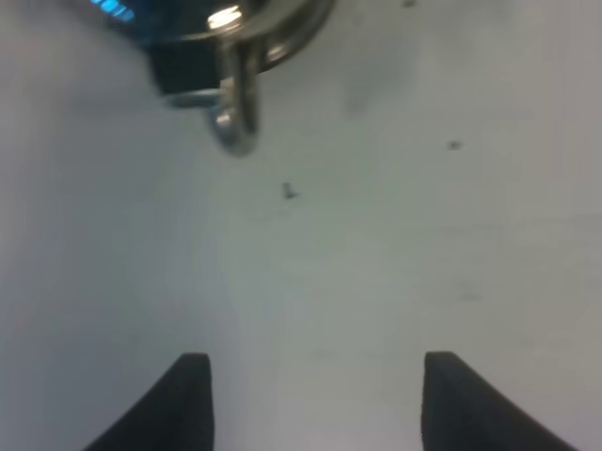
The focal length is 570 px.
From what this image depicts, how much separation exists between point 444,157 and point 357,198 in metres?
0.038

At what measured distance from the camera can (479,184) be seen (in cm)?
22.9

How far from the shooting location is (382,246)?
0.238 metres

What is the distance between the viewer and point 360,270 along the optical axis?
0.242 meters

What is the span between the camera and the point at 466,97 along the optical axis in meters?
0.221

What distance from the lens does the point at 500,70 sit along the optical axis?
0.717ft

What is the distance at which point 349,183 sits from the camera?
0.232 meters

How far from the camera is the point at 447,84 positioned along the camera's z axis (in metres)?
0.221

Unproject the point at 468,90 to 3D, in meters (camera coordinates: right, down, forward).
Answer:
(0.065, -0.051, 0.221)

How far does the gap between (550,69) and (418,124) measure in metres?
0.052

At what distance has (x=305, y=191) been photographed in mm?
234

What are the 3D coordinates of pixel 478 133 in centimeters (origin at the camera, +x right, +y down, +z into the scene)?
(7.0, -3.5, 22.4)

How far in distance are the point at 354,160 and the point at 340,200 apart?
1.7 centimetres

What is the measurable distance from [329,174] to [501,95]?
7.2cm
